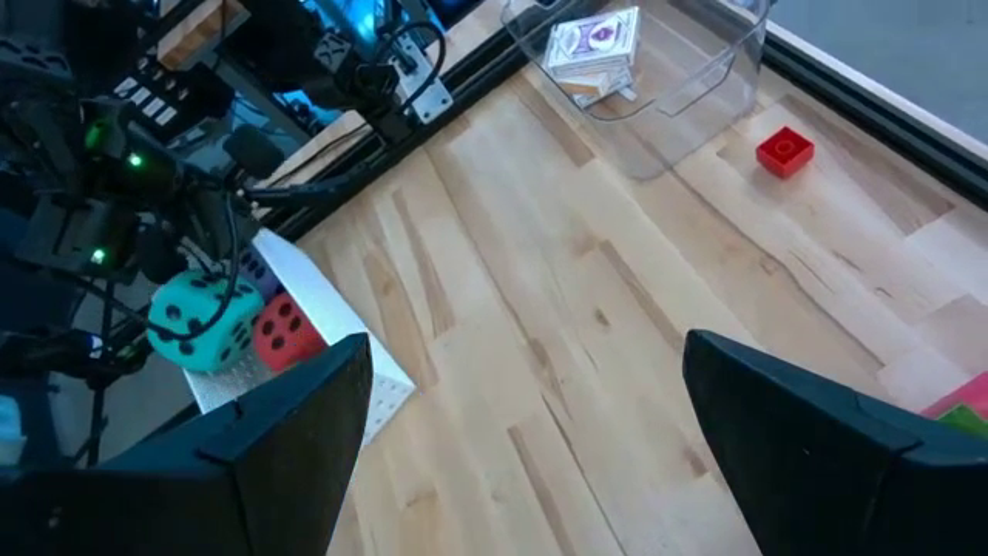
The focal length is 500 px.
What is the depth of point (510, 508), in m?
0.428
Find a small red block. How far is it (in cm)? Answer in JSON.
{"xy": [783, 153], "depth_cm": 43.0}
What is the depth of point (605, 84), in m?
0.545
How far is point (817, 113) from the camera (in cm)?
45.3
